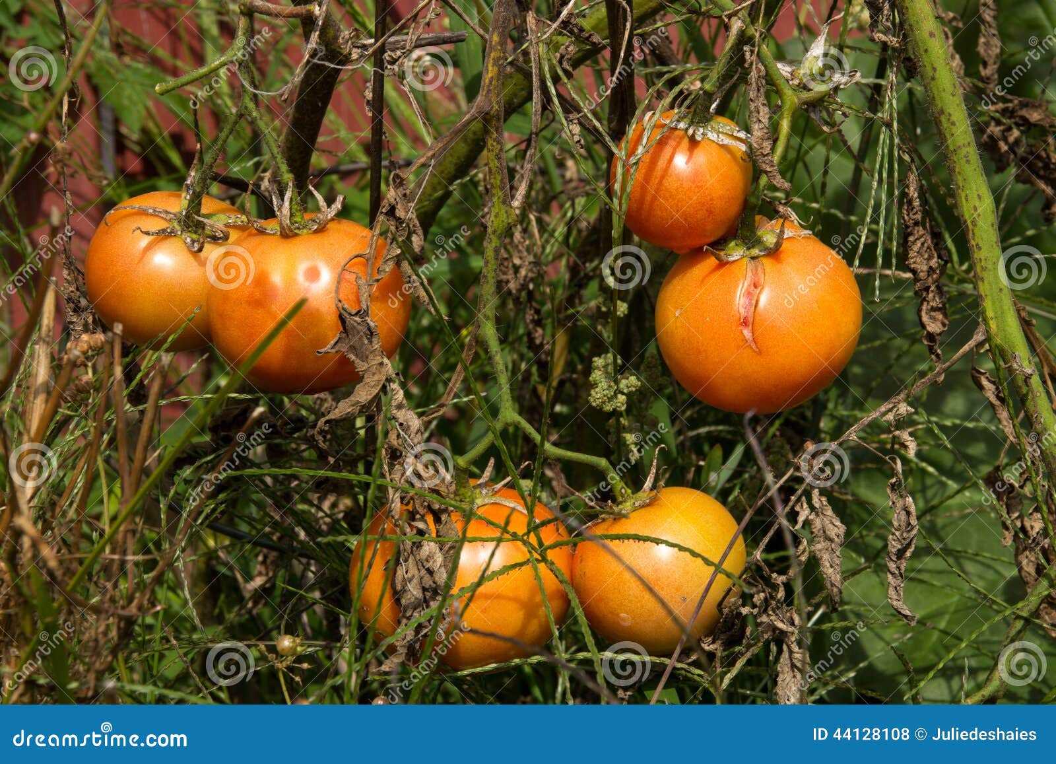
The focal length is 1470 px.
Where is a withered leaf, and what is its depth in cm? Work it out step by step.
Pixel: (925, 267)
Endpoints: (911, 167), (940, 362)
Span in the image = sqrt((940 - 911)^2 + (362 - 167)^2) = 197 px
True span ≈ 6.9 cm
Depth = focal length * true span / span in the image = 1470 * 6.9 / 197 = 51.5 cm
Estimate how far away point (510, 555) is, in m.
0.501
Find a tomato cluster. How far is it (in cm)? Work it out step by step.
Pixel: (243, 293)
Endpoints: (84, 261), (408, 321)
Span in the image = sqrt((408 - 84)^2 + (321 - 261)^2) = 330 px
True span ≈ 11.2 cm
Depth = focal length * true span / span in the image = 1470 * 11.2 / 330 = 49.9 cm
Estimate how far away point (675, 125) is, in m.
0.505
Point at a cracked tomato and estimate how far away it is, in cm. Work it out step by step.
Pixel: (759, 325)
Endpoints: (660, 348), (860, 299)
Span in the image = sqrt((860 - 660)^2 + (348 - 299)^2) = 206 px
True span ≈ 7.0 cm
Depth = focal length * true span / span in the image = 1470 * 7.0 / 206 = 50.0 cm
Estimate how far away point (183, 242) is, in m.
0.514
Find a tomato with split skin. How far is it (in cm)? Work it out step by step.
Pixel: (486, 602)
Endpoints: (351, 588), (568, 577)
Span in the image = sqrt((568 - 351)^2 + (588 - 577)^2) = 217 px
True span ≈ 7.4 cm
Depth = focal length * true span / span in the image = 1470 * 7.4 / 217 = 50.1 cm
